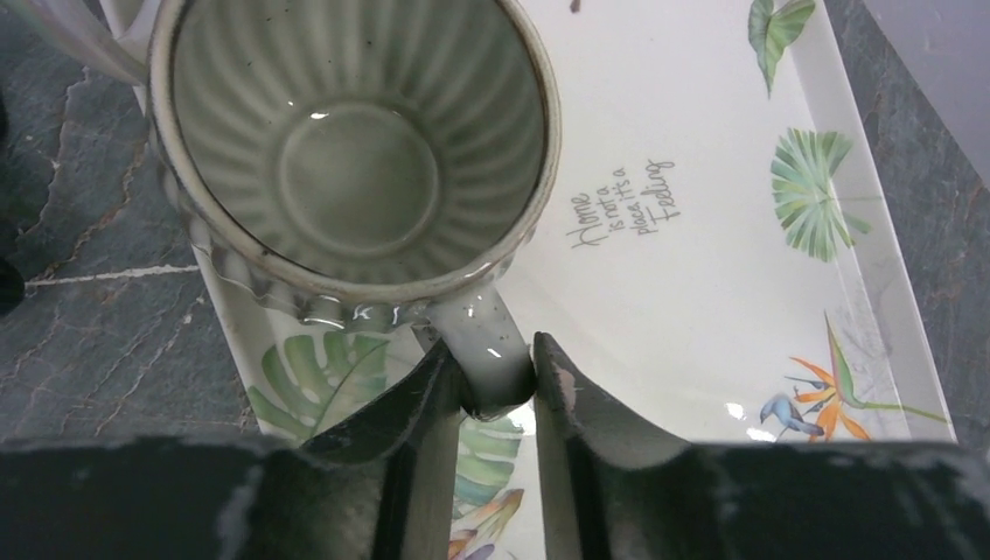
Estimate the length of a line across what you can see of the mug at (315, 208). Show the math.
Actual span ≈ 7.7 cm
Edge pixels: (179, 208), (543, 208)
Span in pixels = 543 - 179 = 364 px
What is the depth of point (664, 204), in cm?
22.6
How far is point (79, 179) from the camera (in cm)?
15.6
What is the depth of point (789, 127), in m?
0.260
